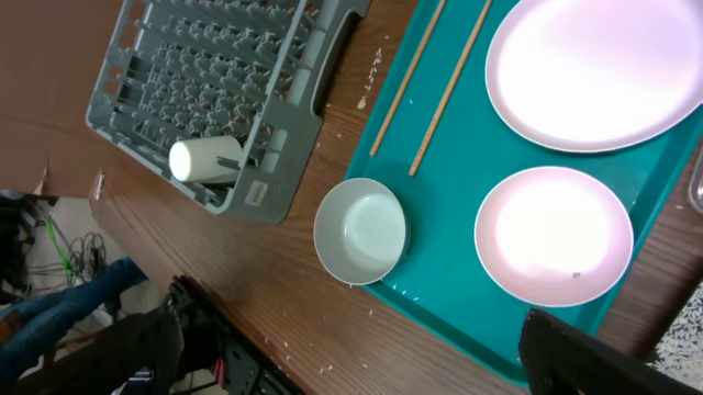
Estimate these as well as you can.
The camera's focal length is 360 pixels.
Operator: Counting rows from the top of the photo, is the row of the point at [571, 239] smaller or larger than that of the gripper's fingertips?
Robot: The row number is smaller for the point at [571, 239].
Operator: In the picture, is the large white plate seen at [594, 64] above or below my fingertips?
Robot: In the picture, the large white plate seen at [594, 64] is above the fingertips.
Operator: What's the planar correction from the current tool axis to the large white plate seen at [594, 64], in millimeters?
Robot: Move the gripper 233mm right and 46mm up.
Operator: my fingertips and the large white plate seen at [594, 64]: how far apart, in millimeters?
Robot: Something like 374mm.
